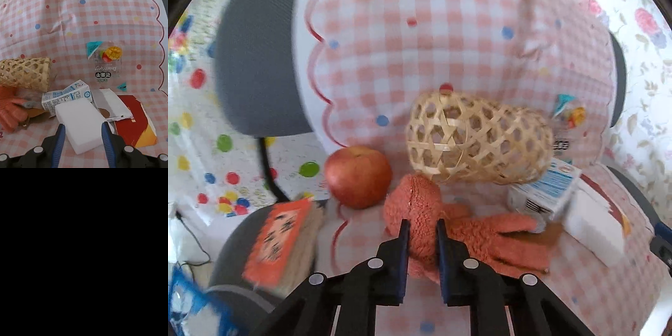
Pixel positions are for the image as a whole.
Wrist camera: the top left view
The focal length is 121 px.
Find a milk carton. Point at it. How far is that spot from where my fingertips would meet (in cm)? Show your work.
Where the fingertips would meet: at (83, 131), depth ~ 12.9 cm
Milk carton: at (67, 96), depth ~ 24.8 cm
Forward = object depth - fingertip depth = 24.8 - 12.9 = 11.9 cm
Right of the fingertips ~ -3.2 cm
Down from the fingertips ~ -4.1 cm
Total distance = sqrt(forward**2 + right**2 + down**2) = sqrt(11.9**2 + (-3.2)**2 + (-4.1)**2) = 13.0 cm
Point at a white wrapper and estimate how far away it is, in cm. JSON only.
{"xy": [112, 102], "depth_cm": 26.5}
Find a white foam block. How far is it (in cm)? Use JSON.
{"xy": [81, 122], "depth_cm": 19.5}
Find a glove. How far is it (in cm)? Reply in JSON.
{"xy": [8, 110], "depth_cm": 21.8}
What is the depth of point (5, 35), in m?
0.280
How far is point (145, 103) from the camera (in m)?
0.277
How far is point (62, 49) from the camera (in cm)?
29.9
